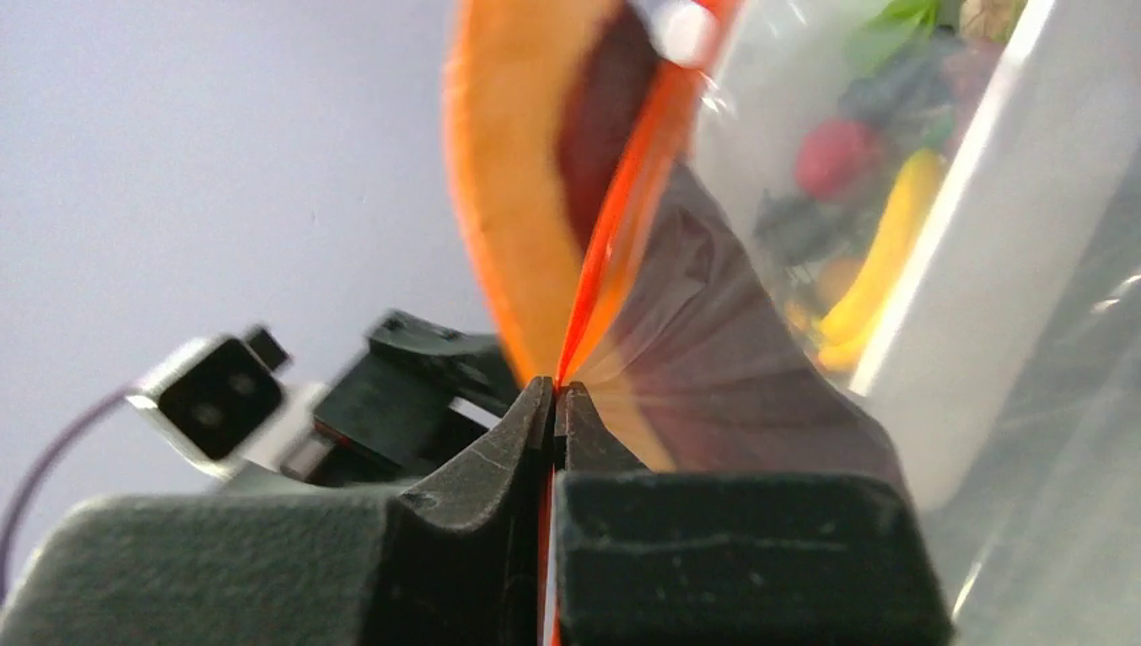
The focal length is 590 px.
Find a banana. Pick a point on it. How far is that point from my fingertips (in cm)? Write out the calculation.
Where the fingertips would meet: at (558, 394), depth ~ 14.9 cm
Banana: at (849, 316), depth ~ 41.3 cm
Forward = object depth - fingertip depth = 41.3 - 14.9 = 26.4 cm
Right of the fingertips ~ 19.6 cm
Down from the fingertips ~ -2.1 cm
Total distance = sqrt(forward**2 + right**2 + down**2) = sqrt(26.4**2 + 19.6**2 + (-2.1)**2) = 32.9 cm
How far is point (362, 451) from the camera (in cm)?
23.9
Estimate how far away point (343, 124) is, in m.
0.61
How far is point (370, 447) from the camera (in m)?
0.24
